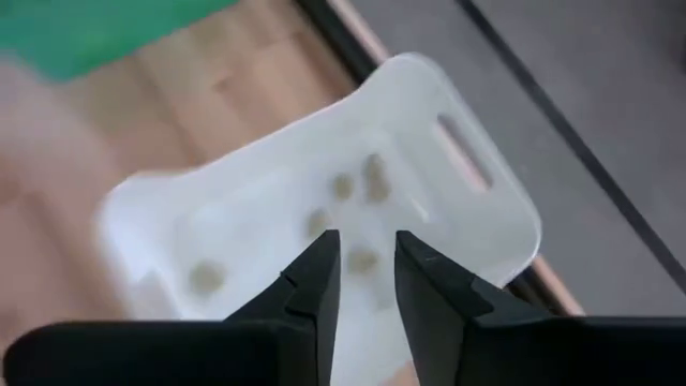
Prompt: What distance separates the white bin seen at (471, 232) from the camera? A rough figure will do.
Response: Maybe 230 mm.

Prompt: I need to know: is point (60, 72) over 400 mm from the camera? Write 1 for yes and 0 for no.
Response: 0

Prompt: Which is more close to camera, point (403, 272) or point (384, 110)?
Response: That's point (403, 272).

Prompt: What's the depth of point (558, 98) in this frame? A rough figure will do.
Response: Close to 1444 mm.

Prompt: Estimate, in the real 3D scene, the distance from point (194, 43) to the white bin seen at (471, 232). A rough figure will do.
Response: Around 248 mm, point to point.

Prompt: what depth is point (498, 258) at
A rough figure will do.
Response: 196 mm from the camera.

